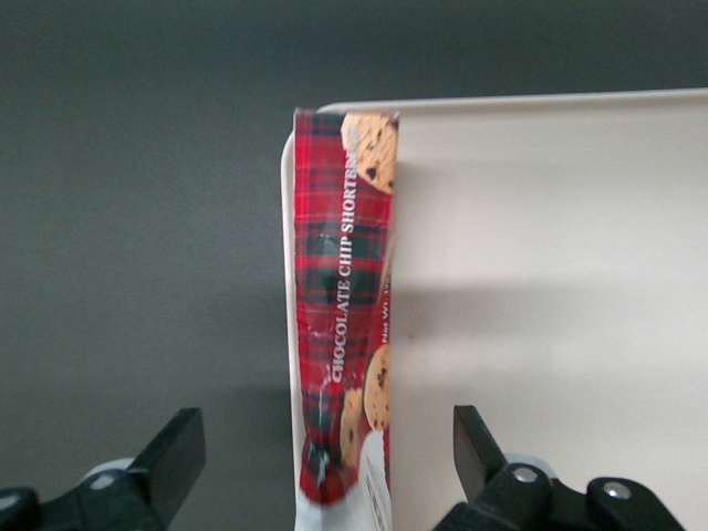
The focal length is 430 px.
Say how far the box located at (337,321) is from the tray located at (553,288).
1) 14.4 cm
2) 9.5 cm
1
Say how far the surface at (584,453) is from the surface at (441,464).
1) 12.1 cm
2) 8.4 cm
2
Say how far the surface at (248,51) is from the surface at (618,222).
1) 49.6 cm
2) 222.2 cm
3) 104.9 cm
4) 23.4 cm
4
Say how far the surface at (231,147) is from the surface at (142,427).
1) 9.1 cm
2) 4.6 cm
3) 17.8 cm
3
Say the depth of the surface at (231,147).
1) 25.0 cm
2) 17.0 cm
1
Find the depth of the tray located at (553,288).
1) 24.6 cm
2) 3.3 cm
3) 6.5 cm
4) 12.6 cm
1
